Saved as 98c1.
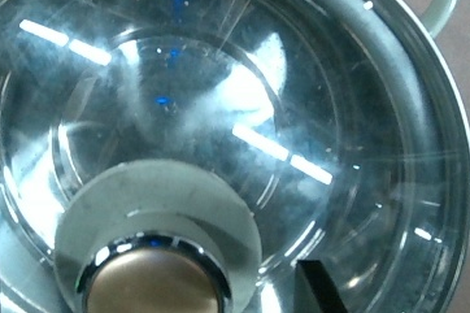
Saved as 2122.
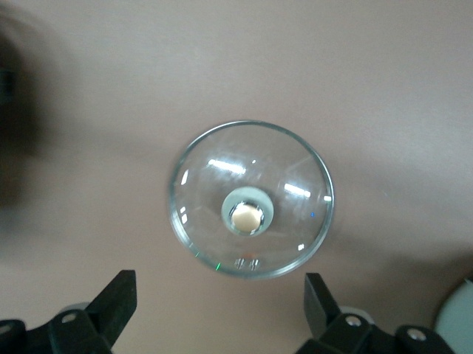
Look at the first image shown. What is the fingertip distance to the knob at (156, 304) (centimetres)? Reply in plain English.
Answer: 3.0 centimetres, roughly.
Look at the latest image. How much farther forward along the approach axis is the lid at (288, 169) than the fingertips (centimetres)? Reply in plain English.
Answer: 24.7 centimetres along the approach axis.
